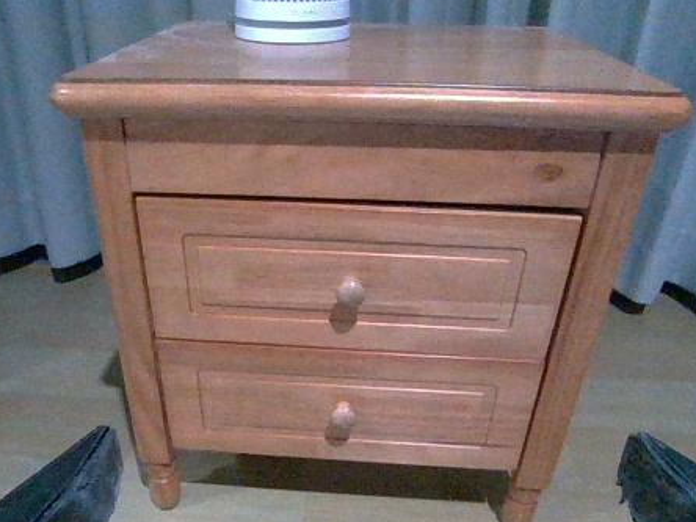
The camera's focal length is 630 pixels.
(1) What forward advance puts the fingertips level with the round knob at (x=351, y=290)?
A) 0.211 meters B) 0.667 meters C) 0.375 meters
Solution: C) 0.375 meters
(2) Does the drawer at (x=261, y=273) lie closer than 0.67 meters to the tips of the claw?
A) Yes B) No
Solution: A) Yes
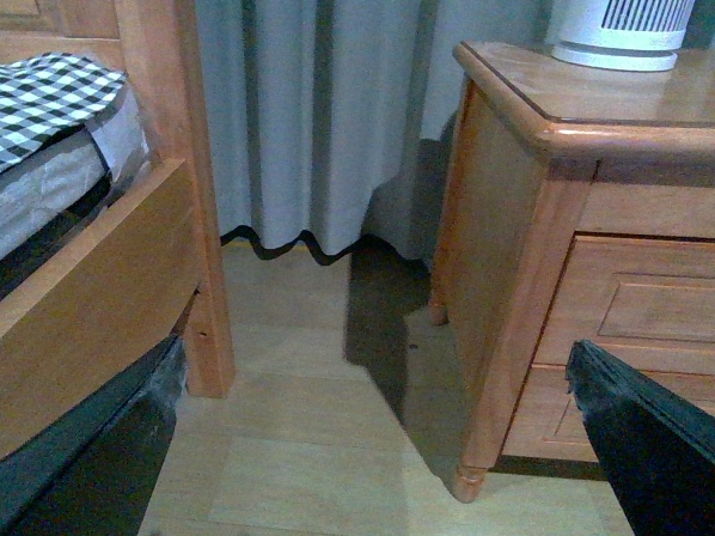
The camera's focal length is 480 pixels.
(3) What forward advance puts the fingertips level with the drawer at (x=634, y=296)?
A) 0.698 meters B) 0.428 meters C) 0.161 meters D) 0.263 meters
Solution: D) 0.263 meters
